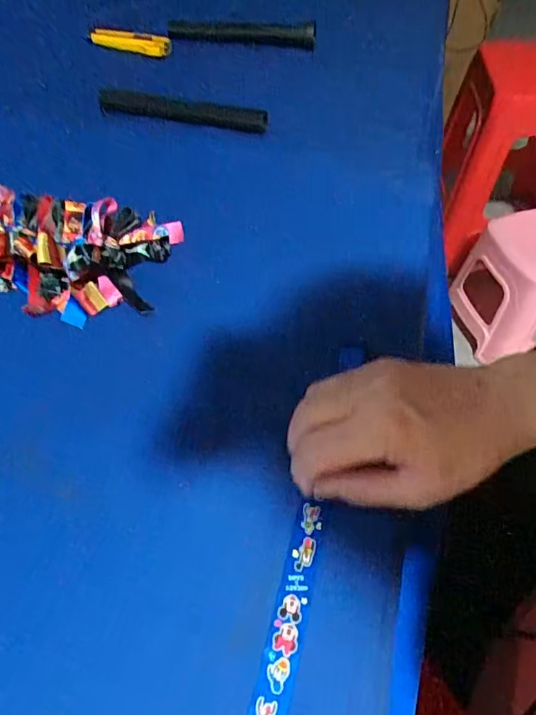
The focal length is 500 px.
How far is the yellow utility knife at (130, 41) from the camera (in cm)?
73.1
